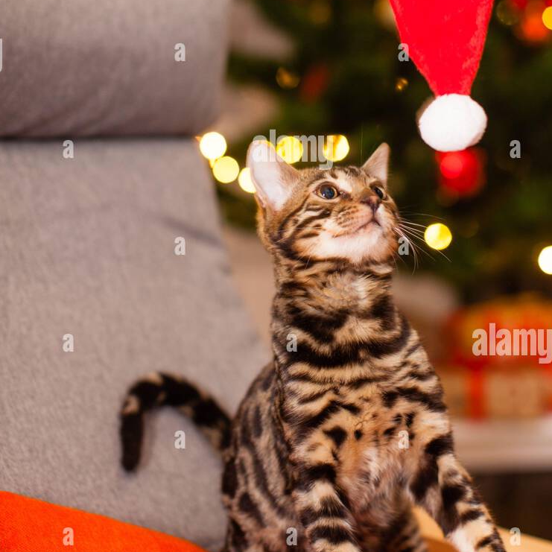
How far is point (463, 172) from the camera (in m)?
2.566
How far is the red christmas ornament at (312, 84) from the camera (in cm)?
271.5
